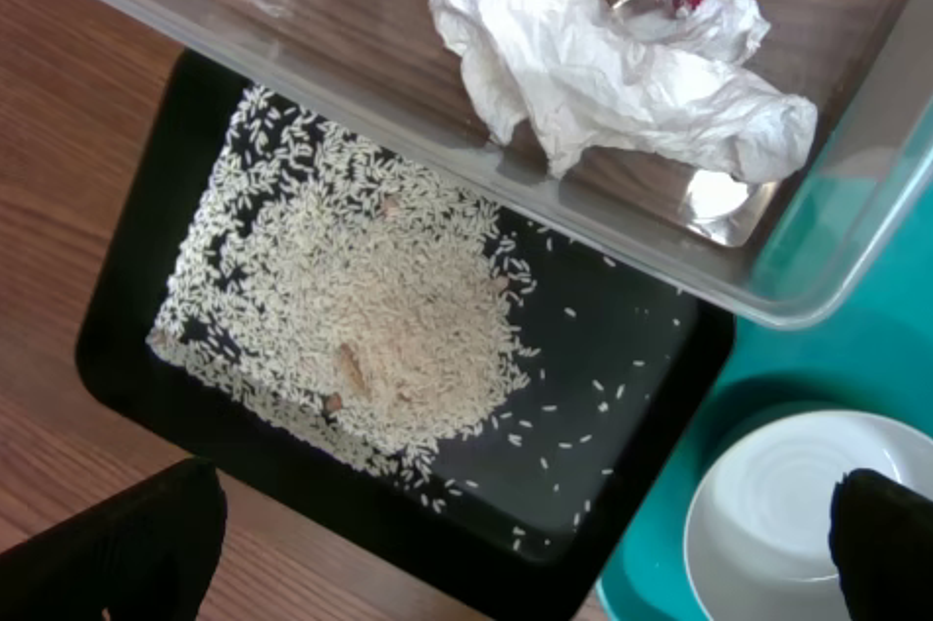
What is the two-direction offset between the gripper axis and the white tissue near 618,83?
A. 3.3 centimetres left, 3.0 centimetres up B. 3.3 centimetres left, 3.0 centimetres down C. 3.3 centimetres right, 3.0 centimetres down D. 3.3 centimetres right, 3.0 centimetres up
D

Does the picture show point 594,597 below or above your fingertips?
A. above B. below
B

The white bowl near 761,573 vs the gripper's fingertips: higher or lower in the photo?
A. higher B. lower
B

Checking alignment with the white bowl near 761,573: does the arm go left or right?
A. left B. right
B

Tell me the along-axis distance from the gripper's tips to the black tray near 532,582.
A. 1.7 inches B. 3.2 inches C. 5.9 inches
C

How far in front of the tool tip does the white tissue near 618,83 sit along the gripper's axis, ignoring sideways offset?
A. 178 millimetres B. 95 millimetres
A

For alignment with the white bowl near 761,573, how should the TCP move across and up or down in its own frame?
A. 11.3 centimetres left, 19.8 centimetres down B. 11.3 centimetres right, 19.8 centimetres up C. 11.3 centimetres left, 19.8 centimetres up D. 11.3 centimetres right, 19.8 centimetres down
D

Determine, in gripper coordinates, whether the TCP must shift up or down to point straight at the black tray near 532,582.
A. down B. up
A

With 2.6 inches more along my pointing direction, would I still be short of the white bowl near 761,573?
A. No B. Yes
B

